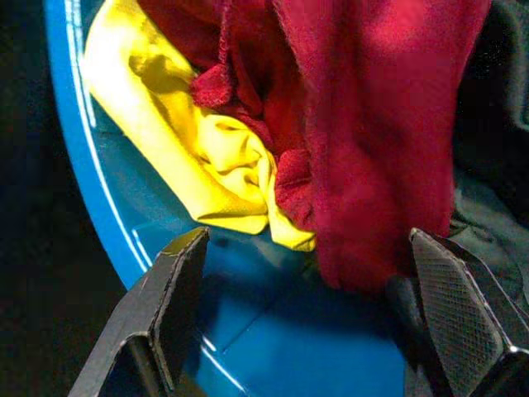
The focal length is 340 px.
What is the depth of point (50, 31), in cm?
12.9
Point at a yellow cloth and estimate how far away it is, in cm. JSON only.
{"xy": [216, 165], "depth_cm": 14.9}
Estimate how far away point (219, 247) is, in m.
0.132
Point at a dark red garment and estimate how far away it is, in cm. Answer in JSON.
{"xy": [344, 84], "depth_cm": 10.5}
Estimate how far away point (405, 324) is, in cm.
10.9
